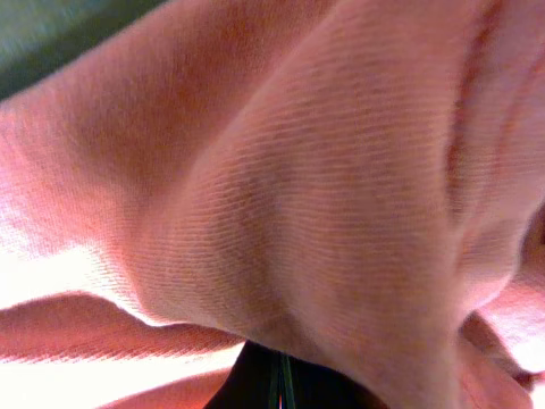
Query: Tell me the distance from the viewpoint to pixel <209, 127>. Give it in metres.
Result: That's 0.075 metres.
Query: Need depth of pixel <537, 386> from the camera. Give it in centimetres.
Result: Close to 10.3 centimetres.
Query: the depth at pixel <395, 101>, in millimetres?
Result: About 60 millimetres from the camera.
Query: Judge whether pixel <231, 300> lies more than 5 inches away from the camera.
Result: no
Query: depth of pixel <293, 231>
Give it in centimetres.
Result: About 6.8 centimetres from the camera.
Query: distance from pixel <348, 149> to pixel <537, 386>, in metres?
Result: Close to 0.097 metres.
